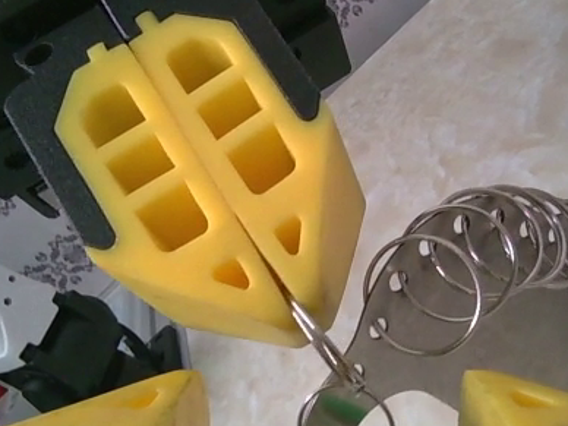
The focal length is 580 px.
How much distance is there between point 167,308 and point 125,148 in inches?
1.21

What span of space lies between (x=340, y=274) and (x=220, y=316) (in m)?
0.024

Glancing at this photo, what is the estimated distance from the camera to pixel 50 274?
0.813 m

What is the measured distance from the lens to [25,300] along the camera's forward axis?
467 mm

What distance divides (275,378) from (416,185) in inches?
7.95

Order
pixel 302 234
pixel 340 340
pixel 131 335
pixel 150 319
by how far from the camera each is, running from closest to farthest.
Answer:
pixel 302 234
pixel 340 340
pixel 131 335
pixel 150 319

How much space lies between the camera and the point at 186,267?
4.06 inches

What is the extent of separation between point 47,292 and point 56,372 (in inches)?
2.59

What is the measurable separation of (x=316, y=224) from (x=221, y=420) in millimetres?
422

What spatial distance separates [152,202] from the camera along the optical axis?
4.21 inches

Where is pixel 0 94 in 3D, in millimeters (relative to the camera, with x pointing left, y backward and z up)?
(64, -134, 27)

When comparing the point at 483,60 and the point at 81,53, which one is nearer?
the point at 81,53

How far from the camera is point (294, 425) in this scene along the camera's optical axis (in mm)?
426

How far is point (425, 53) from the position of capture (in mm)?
641

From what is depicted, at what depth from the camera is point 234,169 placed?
4.21 inches

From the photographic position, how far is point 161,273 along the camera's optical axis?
103 mm

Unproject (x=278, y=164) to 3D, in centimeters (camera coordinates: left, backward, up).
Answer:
(0.1, -11.2, 0.9)

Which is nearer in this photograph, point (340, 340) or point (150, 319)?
point (340, 340)

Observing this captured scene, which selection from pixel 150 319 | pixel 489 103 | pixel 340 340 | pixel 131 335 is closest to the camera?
pixel 340 340

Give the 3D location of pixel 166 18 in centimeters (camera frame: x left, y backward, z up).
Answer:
(2.4, -11.6, 3.9)

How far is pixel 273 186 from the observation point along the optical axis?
11.4 centimetres

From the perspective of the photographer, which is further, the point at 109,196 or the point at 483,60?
the point at 483,60

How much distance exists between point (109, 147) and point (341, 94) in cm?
63.7
